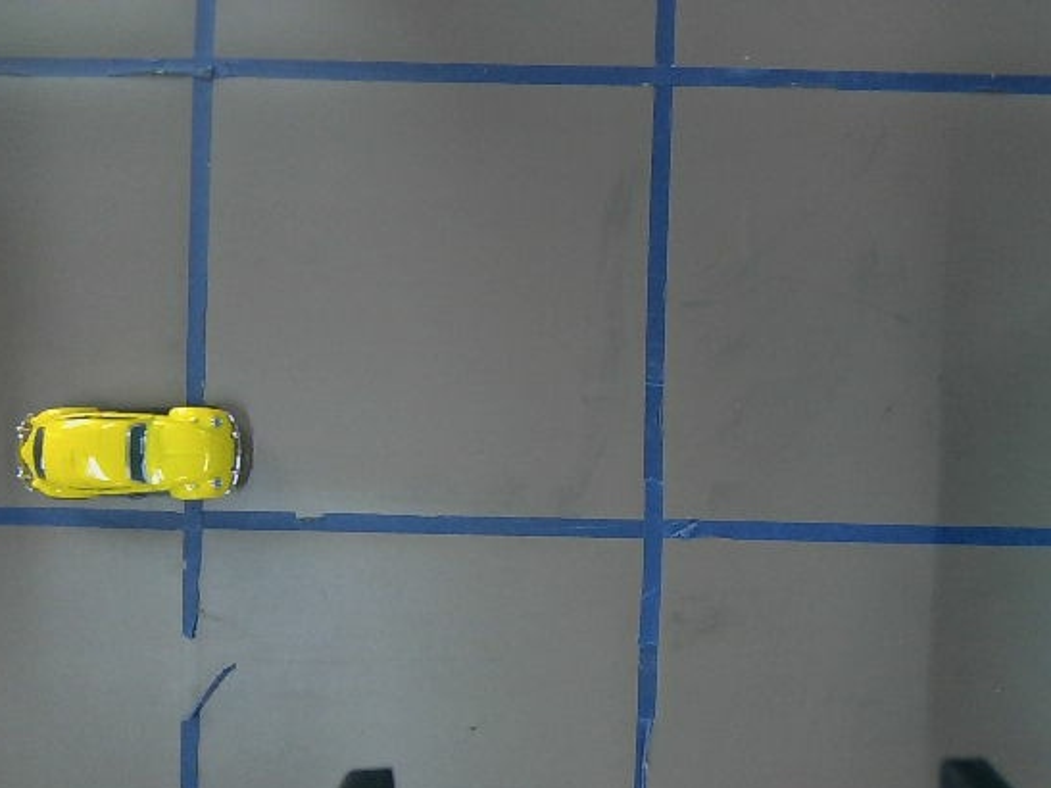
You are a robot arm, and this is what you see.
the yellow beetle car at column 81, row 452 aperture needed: 4.2 centimeters
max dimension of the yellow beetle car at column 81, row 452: 11.2 centimeters
